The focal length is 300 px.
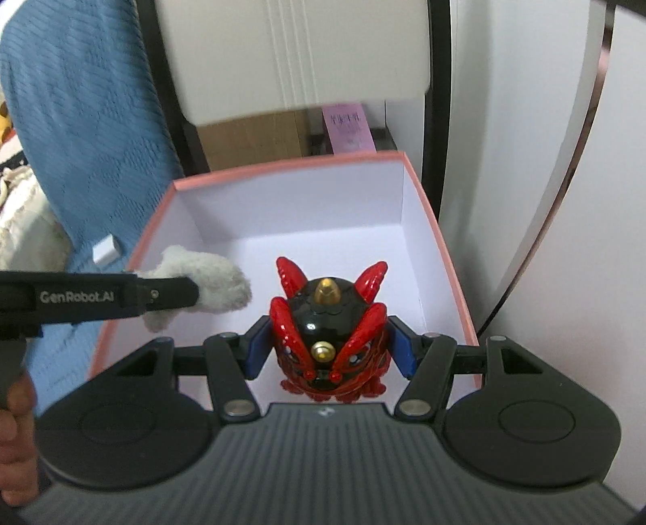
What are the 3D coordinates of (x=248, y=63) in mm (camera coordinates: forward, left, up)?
(265, 90, 203)

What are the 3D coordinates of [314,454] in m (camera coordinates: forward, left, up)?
(0.043, 0.003, -0.036)

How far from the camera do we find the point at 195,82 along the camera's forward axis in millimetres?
274

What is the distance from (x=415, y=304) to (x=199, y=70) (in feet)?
1.20

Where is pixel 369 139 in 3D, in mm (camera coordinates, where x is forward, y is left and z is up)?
(1035, -141, 414)

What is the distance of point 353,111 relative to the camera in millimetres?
1031

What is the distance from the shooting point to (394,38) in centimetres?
24.4

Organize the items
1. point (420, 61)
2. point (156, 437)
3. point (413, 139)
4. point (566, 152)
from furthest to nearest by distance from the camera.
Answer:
point (413, 139), point (420, 61), point (566, 152), point (156, 437)

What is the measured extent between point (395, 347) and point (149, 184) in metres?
0.41

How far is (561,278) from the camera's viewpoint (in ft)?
0.72

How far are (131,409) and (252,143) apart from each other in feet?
2.85

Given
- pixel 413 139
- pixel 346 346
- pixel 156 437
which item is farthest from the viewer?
pixel 413 139

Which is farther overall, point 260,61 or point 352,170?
point 352,170

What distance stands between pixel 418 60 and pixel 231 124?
2.159ft

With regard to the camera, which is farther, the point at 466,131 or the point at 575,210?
the point at 466,131

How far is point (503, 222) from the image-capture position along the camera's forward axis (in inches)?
12.78

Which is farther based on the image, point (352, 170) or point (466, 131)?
point (466, 131)

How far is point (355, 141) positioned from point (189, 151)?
31.29 inches

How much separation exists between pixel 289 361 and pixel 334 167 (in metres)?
0.27

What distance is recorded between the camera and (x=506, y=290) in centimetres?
33.9

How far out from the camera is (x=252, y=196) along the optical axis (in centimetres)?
37.0

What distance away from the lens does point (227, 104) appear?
0.30 meters

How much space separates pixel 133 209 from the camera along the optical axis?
406mm
